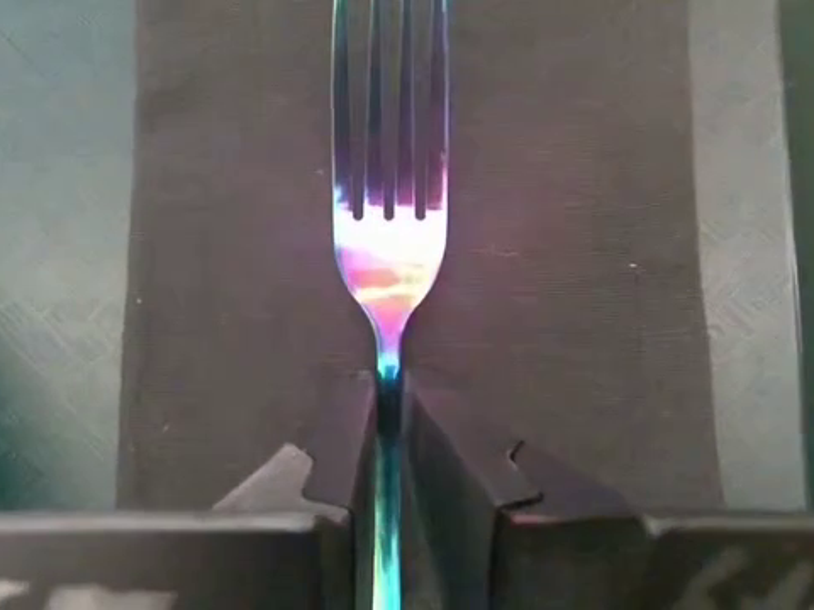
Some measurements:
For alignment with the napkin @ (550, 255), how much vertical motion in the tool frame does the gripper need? up: 2.4 cm
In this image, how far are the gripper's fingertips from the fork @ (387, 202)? 4.0 cm
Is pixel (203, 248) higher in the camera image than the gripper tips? yes
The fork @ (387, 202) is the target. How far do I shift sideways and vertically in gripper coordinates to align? left: 0.2 cm / up: 3.4 cm
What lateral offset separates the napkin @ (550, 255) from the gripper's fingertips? right: 3.3 cm
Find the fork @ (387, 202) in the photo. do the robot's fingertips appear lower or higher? lower
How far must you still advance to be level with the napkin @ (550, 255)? 1.8 cm
